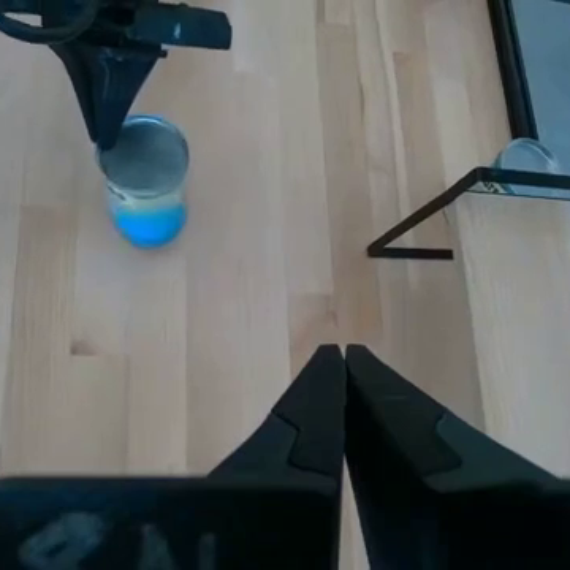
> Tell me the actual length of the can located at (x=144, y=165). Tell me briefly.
Lengthwise, the can located at (x=144, y=165) comes in at around 11.2 cm.
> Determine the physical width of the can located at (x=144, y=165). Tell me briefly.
The estimated width of the can located at (x=144, y=165) is 5.5 cm.
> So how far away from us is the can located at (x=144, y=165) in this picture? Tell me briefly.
The camera is separated from the can located at (x=144, y=165) by 38.3 cm.
